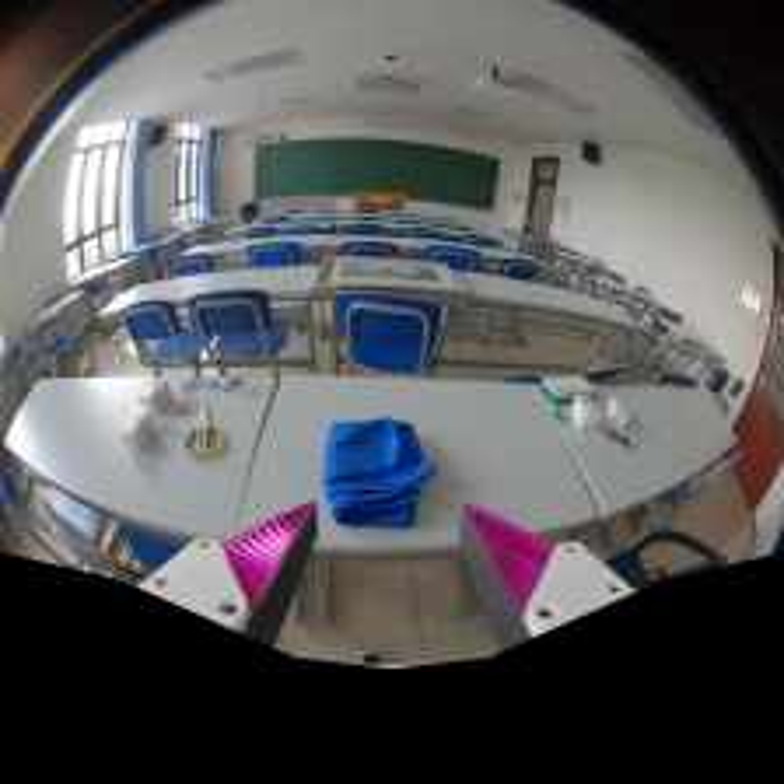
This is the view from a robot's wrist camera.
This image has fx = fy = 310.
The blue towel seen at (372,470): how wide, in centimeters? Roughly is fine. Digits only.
15
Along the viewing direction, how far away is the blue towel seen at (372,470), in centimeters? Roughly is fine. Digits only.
45
